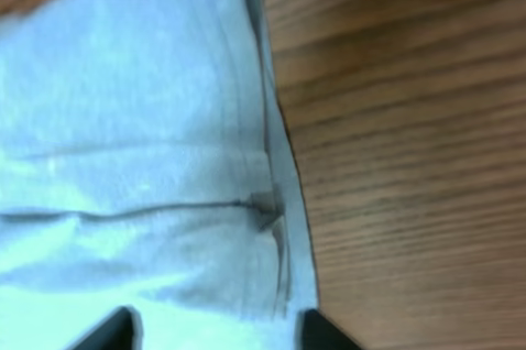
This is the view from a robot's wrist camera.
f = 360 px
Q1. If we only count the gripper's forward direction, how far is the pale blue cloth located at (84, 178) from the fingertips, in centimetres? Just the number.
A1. 8.6

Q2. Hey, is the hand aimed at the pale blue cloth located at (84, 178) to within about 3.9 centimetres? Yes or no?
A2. No.

